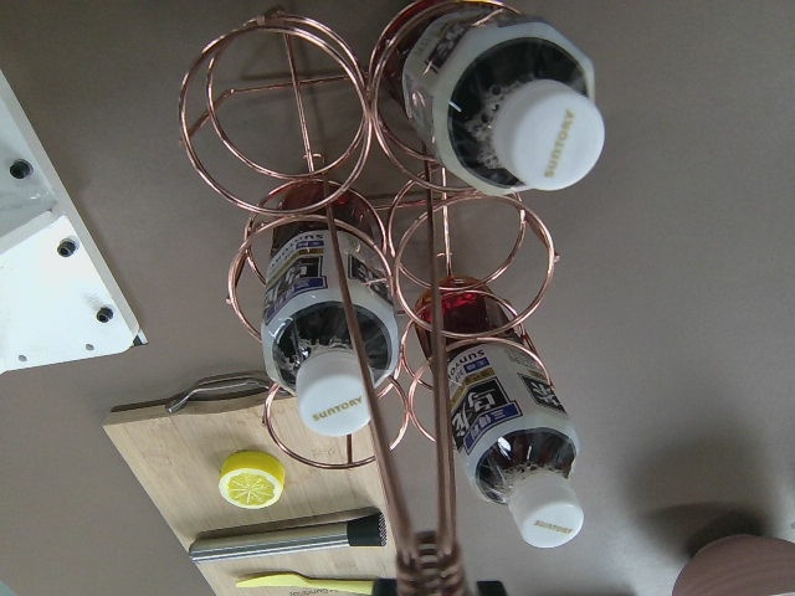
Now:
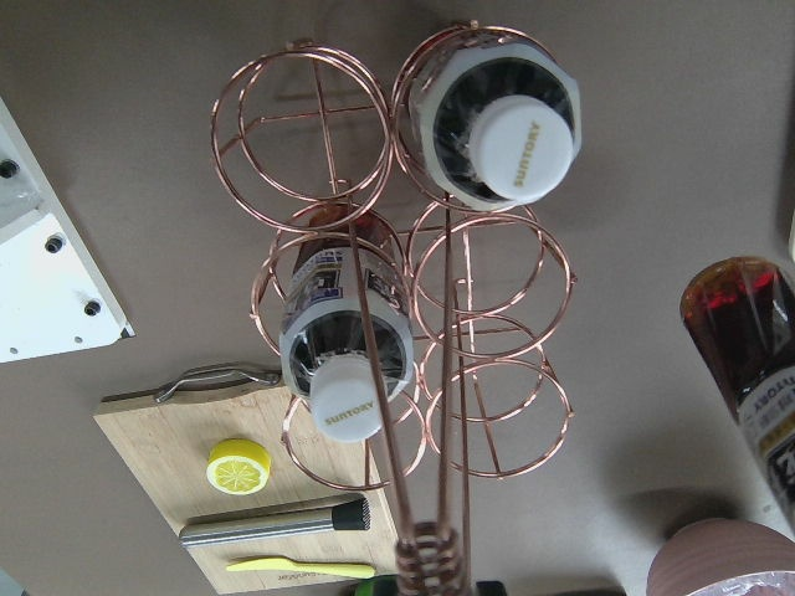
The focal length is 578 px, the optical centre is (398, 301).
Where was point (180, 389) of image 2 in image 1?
[193, 398]
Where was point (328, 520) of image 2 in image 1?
[343, 536]
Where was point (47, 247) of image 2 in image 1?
[60, 251]
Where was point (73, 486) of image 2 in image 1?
[80, 498]
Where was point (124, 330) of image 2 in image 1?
[137, 338]
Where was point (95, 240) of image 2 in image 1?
[108, 244]
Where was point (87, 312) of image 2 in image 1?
[99, 318]
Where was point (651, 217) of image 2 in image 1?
[683, 222]
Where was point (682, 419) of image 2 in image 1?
[709, 431]
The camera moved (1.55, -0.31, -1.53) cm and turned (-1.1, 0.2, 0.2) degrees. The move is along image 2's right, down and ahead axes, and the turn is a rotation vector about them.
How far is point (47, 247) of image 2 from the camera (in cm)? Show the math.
In image 1: (60, 251)
Lens distortion: small
Without the rotation = (60, 251) rotated by (1.1, -0.2, -0.2) degrees = (56, 241)
Parallax in x = 56 - 47 = 9 px, too small to triangulate
Estimated depth ~ 42.7 cm
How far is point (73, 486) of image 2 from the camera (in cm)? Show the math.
In image 1: (80, 498)
Lens distortion: small
Without the rotation = (80, 498) rotated by (1.1, -0.2, -0.2) degrees = (80, 487)
Parallax in x = 80 - 73 = 7 px, too small to triangulate
Estimated depth ~ 61.2 cm
